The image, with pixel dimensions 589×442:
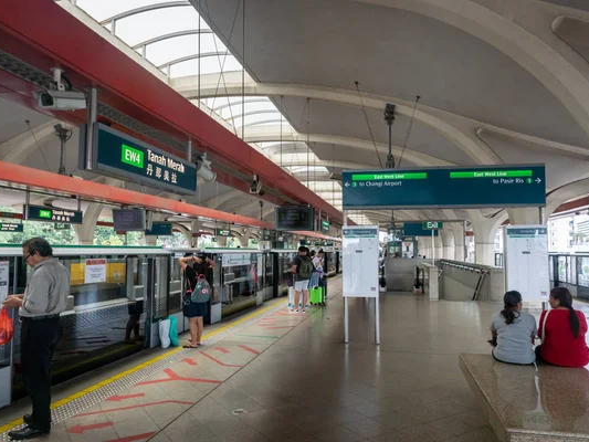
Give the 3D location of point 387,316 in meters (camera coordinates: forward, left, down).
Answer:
(10.41, -2.23, 2.31)

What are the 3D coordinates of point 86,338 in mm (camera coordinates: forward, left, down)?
(5857, 2876, 1629)

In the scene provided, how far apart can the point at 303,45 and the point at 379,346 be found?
651 centimetres

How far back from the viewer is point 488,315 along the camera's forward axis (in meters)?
10.4

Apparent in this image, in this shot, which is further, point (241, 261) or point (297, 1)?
point (241, 261)

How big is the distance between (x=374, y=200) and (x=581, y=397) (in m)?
4.25

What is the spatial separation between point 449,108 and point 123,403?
10665mm

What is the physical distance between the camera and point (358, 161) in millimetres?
22224

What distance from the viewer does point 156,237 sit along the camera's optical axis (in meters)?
28.2

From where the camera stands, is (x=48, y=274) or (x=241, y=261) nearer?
(x=48, y=274)

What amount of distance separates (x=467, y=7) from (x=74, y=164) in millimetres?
18082

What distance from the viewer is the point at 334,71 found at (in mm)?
10727

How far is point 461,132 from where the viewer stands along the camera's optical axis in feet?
42.2

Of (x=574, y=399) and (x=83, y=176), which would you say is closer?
(x=574, y=399)

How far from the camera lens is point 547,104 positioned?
9673mm

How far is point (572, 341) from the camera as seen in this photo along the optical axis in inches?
165

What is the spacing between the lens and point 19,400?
461cm

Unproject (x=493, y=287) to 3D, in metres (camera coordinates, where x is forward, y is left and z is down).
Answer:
(13.44, -6.15, 2.07)

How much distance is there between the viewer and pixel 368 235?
7613 millimetres

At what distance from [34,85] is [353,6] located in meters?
5.75

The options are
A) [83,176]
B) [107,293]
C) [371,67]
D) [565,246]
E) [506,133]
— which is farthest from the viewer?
[565,246]

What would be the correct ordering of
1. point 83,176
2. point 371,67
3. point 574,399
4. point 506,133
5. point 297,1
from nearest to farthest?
point 574,399 < point 297,1 < point 371,67 < point 506,133 < point 83,176

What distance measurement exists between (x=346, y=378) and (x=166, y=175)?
129 inches
